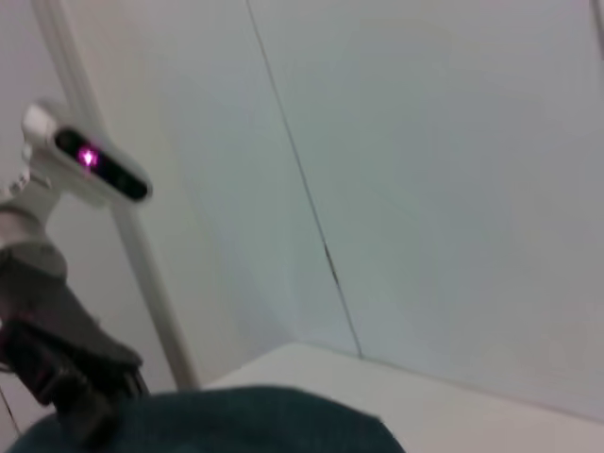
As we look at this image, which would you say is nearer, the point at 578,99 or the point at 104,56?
the point at 578,99

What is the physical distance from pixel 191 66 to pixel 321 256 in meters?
0.341

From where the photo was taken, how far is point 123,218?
4.306 ft

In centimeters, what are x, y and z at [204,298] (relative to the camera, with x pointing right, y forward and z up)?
(-20.0, 110.2, -13.6)

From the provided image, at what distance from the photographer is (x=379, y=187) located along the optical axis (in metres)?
0.606

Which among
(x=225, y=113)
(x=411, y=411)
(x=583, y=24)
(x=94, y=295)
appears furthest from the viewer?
(x=94, y=295)

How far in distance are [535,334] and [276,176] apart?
1.257 ft

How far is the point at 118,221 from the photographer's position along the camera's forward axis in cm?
131.3

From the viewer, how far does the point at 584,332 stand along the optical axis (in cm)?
46.7

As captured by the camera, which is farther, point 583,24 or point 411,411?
point 411,411

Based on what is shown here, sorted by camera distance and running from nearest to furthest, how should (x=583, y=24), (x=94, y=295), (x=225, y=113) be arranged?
1. (x=583, y=24)
2. (x=225, y=113)
3. (x=94, y=295)

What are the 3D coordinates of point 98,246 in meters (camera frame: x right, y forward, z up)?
(-0.473, 1.299, -0.042)

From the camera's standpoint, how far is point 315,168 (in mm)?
682

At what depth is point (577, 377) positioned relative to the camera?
0.489 meters

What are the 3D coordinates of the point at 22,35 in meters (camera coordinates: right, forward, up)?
(-0.600, 1.209, 0.405)

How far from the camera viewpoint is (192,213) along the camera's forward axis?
39.72 inches

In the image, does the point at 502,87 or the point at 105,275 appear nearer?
the point at 502,87

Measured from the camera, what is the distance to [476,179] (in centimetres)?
50.2

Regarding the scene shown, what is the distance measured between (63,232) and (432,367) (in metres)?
0.935

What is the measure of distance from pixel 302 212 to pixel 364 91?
21.0 cm

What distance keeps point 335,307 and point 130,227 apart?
71.9 cm

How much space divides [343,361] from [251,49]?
1.368 feet

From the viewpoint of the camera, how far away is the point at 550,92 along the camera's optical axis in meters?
0.420
